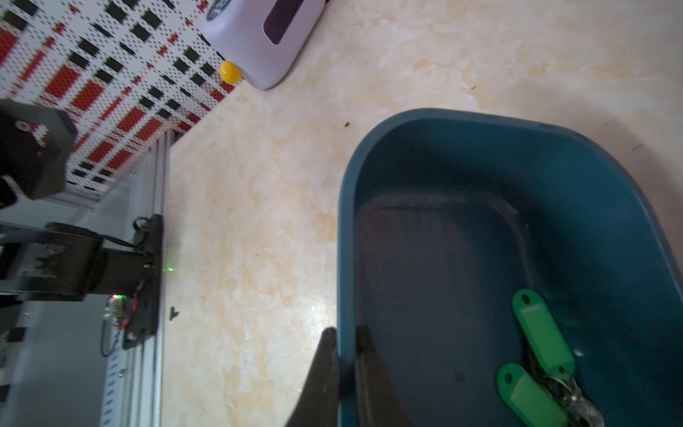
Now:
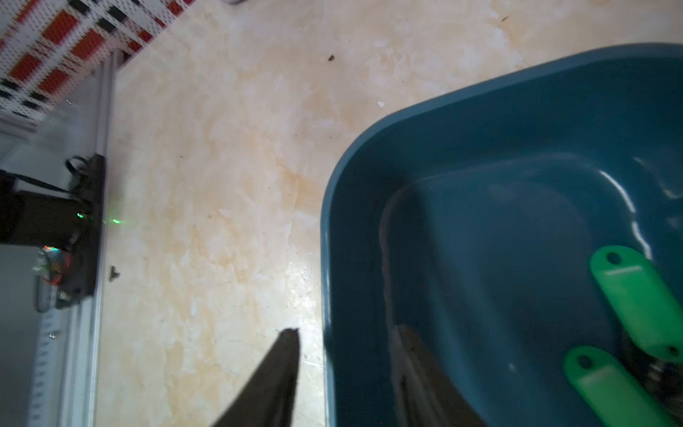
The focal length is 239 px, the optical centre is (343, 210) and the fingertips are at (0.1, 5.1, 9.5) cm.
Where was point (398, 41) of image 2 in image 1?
[397, 108]
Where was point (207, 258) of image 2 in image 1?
[256, 289]
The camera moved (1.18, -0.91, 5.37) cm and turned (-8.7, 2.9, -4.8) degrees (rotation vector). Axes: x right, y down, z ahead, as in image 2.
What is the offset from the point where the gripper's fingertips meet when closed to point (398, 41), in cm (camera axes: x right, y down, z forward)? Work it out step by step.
In image 1: (397, 108)
Lens distortion: small
Corrected for the turn = (397, 108) rotated by (8.7, -2.9, 4.8) degrees = (399, 68)
Parallax in y = 68 - 41 = 27 px
Pixels from centre = 68 - 210 = -142 px
Depth = (focal length * move down - pixels from centre * move ahead) / parallax = (239 * (-0.91) - (-142) * 5.37) / 27 = (-217.49 - (-762.54)) / 27 = 545.05 / 27 = 20.2 cm
Right of the camera ~ 4.6 cm
Down from the camera ~ -13.3 cm
From the fingertips = (right, down, depth) - fingertips = (4.6, -13.3, 20.2) - (0.1, 5.1, 9.5) = (4.5, -18.4, 10.7) cm
Between the fingers? no
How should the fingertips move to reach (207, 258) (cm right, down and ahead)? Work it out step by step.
In image 1: (256, 289)
Lens distortion: small
Corrected for the turn = (256, 289) rotated by (8.7, -2.9, 4.8) degrees = (241, 244)
Parallax in x = 241 - 207 = 34 px
Pixels from centre = 241 - 343 = -102 px
Depth = (focal length * move right - pixels from centre * move ahead) / parallax = (239 * 1.18 - (-102) * 5.37) / 34 = (282.02 - (-547.74)) / 34 = 829.76 / 34 = 24.4 cm
Right of the camera ~ -14.0 cm
Down from the camera ~ 4.6 cm
From the fingertips = (right, down, depth) - fingertips = (-14.0, 4.6, 24.4) - (0.1, 5.1, 9.5) = (-14.1, -0.5, 14.9) cm
Between the fingers? no
